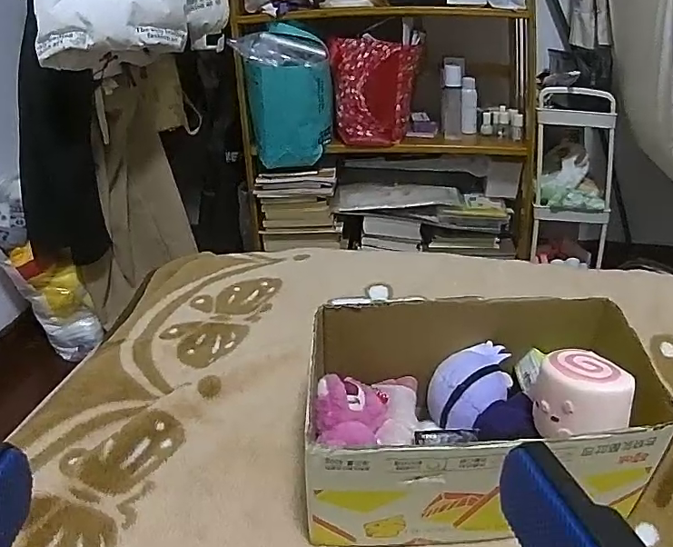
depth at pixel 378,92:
122 cm
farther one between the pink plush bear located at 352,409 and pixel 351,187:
Pixel 351,187
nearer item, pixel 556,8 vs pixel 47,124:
Pixel 47,124
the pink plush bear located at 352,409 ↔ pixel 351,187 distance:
102 cm
